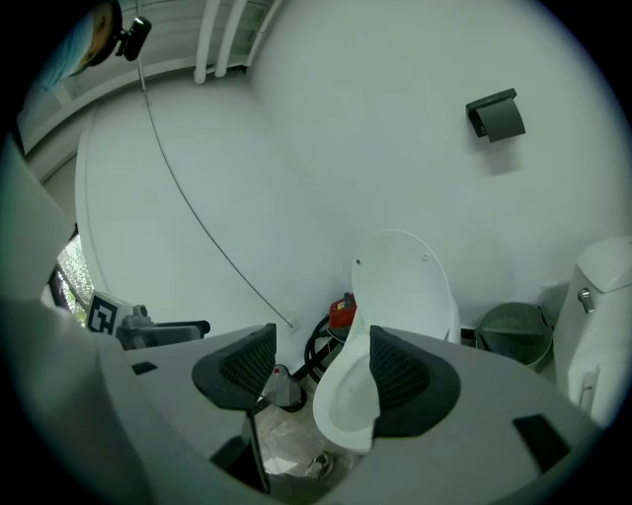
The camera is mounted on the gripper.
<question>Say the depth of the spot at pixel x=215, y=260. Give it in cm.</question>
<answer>74.0</answer>
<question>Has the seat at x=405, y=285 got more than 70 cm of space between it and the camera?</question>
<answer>Nope</answer>
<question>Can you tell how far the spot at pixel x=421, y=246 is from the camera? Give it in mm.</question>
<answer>371</answer>
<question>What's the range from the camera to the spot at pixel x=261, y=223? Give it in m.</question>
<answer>0.906</answer>
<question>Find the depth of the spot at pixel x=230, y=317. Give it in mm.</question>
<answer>750</answer>
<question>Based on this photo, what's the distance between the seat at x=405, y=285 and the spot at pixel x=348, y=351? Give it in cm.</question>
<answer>36.8</answer>
